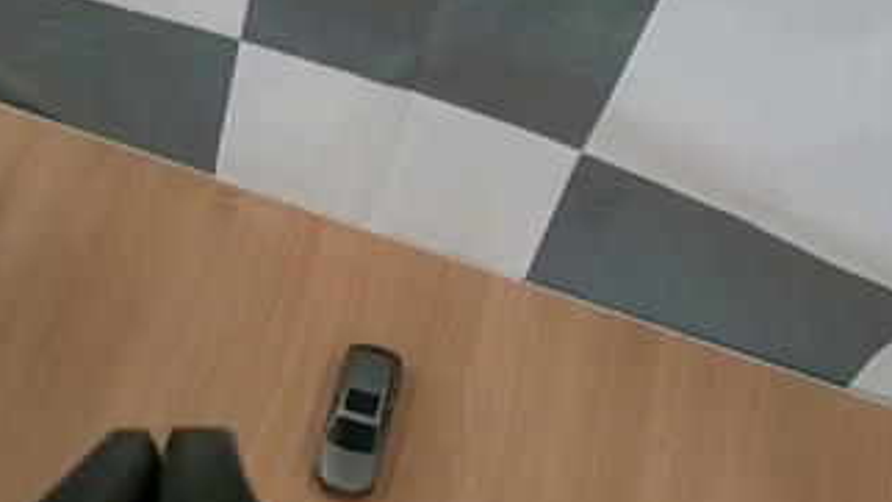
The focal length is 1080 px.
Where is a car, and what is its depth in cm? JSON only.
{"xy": [367, 395], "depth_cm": 45.2}
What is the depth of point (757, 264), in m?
0.462
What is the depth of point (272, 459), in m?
0.455
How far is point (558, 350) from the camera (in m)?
0.496
